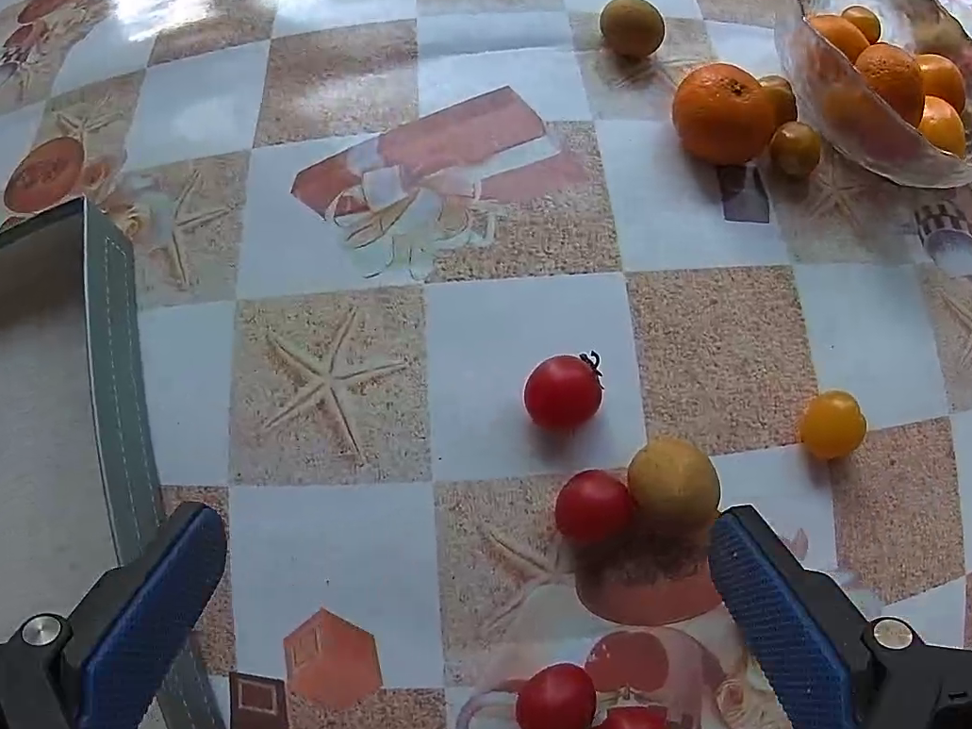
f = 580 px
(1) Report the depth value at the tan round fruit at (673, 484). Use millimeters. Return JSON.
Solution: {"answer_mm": 145}
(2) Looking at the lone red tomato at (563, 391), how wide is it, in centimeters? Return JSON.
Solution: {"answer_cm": 2.3}
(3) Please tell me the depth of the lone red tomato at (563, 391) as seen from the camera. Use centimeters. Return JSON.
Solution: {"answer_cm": 16.1}
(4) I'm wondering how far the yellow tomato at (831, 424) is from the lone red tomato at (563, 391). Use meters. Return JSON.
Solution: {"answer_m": 0.088}
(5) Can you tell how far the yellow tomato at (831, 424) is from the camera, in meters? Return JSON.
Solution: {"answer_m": 0.155}
